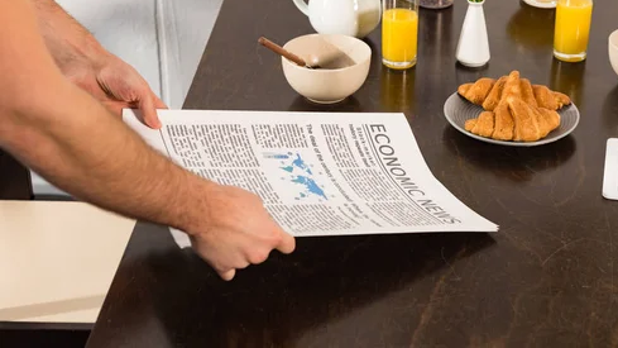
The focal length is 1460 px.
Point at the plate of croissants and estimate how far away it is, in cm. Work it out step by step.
Location: (511, 111)
Opposite edges: (445, 105), (578, 118)
Apparent span = √((578 − 445)² + (118 − 105)²) = 134 px
True span ≈ 17.8 cm
Distance = focal length × true span / apparent span = 1460 × 17.8 / 134 = 193.9 cm
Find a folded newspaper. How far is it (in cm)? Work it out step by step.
Location: (316, 168)
Opposite edges: (127, 123), (496, 227)
Apparent span = √((496 − 127)² + (227 − 123)²) = 383 px
True span ≈ 48.5 cm
Distance = focal length × true span / apparent span = 1460 × 48.5 / 383 = 184.9 cm
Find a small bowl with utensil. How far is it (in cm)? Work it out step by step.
Location: (324, 65)
Opposite edges: (258, 41), (368, 71)
Apparent span = √((368 − 258)² + (71 − 41)²) = 114 px
True span ≈ 16.1 cm
Distance = focal length × true span / apparent span = 1460 × 16.1 / 114 = 206.2 cm
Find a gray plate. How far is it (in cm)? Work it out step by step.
Location: (472, 111)
Opposite edges: (445, 114), (573, 129)
Apparent span = √((573 − 445)² + (129 − 114)²) = 129 px
True span ≈ 17.5 cm
Distance = focal length × true span / apparent span = 1460 × 17.5 / 129 = 198.1 cm
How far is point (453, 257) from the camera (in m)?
1.703
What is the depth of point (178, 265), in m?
1.681
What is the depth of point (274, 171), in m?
1.826
